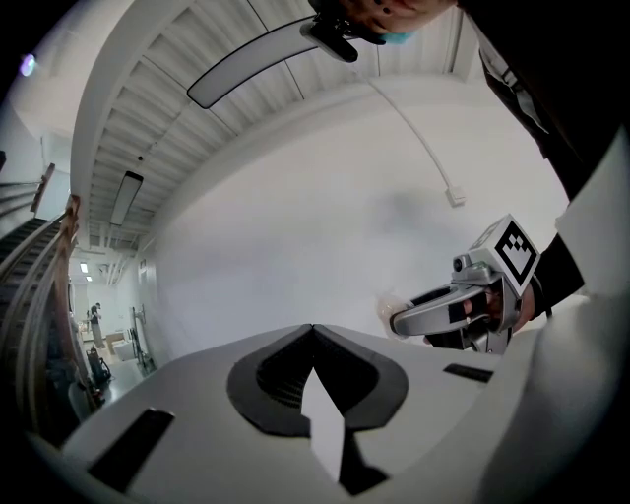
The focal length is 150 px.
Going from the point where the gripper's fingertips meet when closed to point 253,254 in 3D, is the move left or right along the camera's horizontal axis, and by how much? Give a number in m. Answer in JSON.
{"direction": "left", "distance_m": 0.386}

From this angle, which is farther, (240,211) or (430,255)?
(240,211)

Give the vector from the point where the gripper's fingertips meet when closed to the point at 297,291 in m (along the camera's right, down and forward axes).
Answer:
(-0.093, 0.162, 0.668)

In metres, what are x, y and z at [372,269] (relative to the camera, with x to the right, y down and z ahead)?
(0.277, 0.083, 0.669)

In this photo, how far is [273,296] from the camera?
2.701ft

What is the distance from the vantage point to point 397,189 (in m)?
0.67

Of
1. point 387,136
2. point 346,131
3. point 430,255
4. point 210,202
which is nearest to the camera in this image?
point 430,255

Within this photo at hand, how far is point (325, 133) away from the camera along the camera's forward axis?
32.86 inches

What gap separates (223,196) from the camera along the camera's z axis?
3.511 ft

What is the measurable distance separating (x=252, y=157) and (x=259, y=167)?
6.28 inches

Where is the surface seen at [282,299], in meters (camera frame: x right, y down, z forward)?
(-0.177, 0.270, 0.802)

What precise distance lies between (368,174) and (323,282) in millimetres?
618

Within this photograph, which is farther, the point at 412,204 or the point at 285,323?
the point at 285,323

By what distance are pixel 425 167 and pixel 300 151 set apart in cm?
76.1

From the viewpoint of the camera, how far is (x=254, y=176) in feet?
3.21

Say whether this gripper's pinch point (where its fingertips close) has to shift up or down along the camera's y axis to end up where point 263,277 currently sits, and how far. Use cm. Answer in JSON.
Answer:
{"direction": "down", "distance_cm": 9.9}

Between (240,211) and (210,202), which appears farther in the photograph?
(210,202)

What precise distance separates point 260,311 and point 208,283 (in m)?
0.56

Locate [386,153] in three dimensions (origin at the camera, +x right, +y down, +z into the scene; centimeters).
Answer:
(40.8, -55.4, 69.7)

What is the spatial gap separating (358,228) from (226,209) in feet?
3.20

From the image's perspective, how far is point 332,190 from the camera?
2.547ft

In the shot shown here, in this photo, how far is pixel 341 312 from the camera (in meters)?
0.69

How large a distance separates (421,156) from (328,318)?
1.01m

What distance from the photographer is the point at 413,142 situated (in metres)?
0.65

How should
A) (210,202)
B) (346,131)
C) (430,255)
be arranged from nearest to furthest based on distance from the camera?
(430,255)
(346,131)
(210,202)

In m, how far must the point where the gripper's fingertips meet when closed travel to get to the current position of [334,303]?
0.64

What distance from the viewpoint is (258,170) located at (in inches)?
38.41
